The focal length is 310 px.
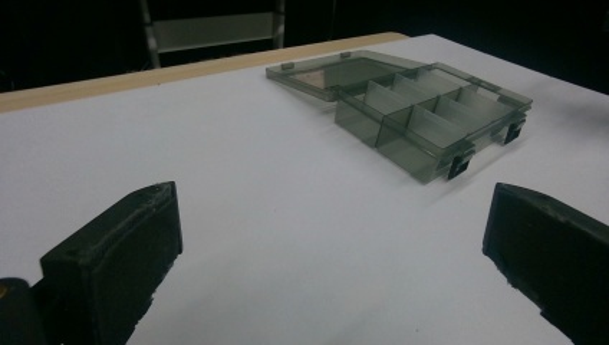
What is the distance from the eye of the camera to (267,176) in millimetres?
280

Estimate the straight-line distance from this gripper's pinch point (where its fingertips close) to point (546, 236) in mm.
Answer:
63

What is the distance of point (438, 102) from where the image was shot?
1.145ft

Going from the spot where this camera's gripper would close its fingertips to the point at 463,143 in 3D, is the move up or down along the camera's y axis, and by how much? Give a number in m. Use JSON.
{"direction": "up", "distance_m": 0.034}

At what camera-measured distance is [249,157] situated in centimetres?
29.8

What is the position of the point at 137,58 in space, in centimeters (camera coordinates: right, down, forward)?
(-84.0, -57.5, 155.4)

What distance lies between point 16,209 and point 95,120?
4.80 inches

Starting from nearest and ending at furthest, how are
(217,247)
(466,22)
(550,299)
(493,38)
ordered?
(550,299)
(217,247)
(493,38)
(466,22)

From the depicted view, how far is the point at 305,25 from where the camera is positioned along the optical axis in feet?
6.561

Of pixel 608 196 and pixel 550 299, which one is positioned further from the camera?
pixel 608 196

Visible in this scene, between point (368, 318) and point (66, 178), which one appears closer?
point (368, 318)

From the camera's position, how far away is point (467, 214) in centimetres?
26.8

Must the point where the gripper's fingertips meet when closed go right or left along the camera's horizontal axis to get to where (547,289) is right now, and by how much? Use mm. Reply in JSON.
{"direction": "right", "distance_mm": 47}

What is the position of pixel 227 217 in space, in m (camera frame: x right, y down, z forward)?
(-0.059, 0.035, 0.240)

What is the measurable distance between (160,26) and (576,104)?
1.662m

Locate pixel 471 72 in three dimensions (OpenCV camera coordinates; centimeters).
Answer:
(28.5, -17.1, 52.8)

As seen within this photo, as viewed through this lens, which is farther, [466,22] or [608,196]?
[466,22]

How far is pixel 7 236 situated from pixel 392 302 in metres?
0.262

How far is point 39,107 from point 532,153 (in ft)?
1.779

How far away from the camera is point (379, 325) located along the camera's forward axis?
0.621 ft

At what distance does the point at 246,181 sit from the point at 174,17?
1.623 meters

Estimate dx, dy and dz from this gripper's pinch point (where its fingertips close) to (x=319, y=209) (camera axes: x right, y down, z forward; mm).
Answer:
(3, 22, 142)

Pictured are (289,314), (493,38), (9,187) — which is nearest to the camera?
(289,314)

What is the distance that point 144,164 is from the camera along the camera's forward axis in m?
0.276

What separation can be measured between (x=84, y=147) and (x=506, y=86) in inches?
22.79

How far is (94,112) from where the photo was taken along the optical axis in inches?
12.91

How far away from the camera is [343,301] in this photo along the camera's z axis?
0.199m
